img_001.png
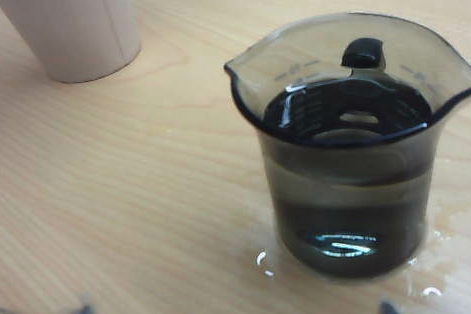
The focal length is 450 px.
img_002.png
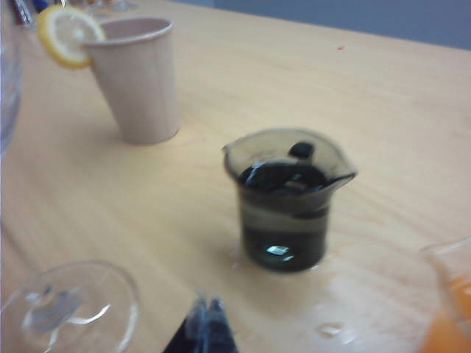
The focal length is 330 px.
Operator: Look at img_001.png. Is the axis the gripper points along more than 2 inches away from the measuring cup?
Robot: no
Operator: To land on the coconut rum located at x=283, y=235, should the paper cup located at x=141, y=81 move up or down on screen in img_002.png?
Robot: down
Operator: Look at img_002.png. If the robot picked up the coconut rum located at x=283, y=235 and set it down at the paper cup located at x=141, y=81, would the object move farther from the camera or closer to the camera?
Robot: farther
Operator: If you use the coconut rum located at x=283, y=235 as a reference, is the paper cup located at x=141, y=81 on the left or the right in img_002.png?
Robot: left
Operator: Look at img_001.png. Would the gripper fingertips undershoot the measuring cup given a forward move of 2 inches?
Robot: yes
